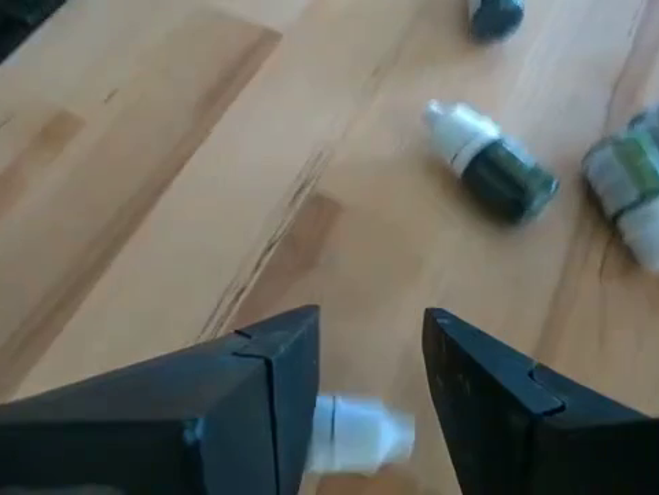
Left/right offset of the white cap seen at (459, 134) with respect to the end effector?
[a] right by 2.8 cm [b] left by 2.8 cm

[a] right by 2.8 cm

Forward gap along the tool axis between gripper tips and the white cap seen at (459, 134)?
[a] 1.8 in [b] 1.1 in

[a] 1.8 in

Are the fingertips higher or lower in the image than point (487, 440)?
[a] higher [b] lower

[a] higher

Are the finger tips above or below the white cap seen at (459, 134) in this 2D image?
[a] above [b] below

[b] below

